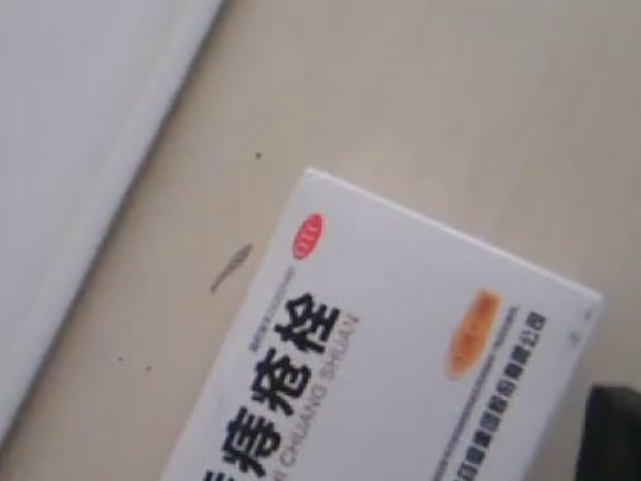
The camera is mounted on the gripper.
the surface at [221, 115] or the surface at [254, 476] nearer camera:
surface at [254, 476]
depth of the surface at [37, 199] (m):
0.191
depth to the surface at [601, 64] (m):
0.181
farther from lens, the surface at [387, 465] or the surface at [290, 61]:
surface at [290, 61]
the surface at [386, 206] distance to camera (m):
0.152
